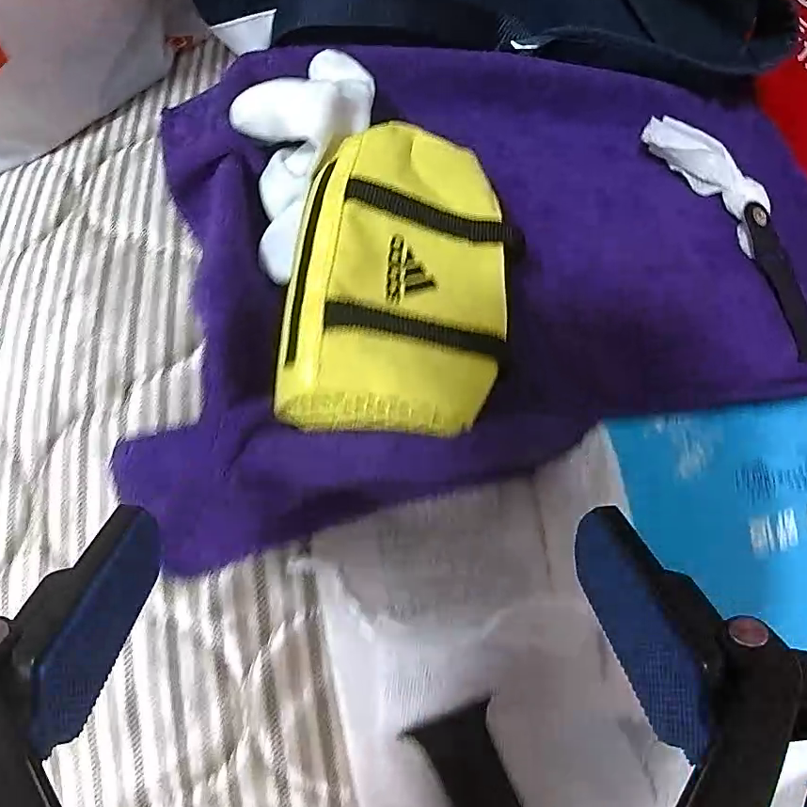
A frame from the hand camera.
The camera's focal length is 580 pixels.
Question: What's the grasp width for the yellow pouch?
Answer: 71 millimeters

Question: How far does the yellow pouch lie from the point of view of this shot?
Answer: 174 millimeters

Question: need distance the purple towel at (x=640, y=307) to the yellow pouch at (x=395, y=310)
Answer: 133 millimeters

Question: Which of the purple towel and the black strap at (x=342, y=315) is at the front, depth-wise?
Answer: The black strap

